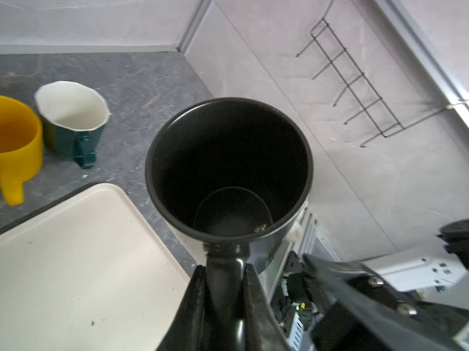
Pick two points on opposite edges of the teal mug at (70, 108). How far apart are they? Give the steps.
True size: about 11.3 cm
Opposite edges: (56, 155), (79, 83)
Apparent size = sqrt((79 - 56)^2 + (155 - 83)^2) = 76 px
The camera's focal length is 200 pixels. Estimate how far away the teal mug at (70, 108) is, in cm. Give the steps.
Depth = focal length * true size / apparent size = 200 * 11.3 / 76 = 29.7 cm
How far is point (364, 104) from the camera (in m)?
0.543
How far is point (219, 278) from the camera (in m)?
0.076
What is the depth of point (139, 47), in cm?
60.3
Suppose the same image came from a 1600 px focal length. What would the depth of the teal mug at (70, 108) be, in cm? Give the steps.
Depth = focal length * true size / apparent size = 1600 * 11.3 / 76 = 237.9 cm
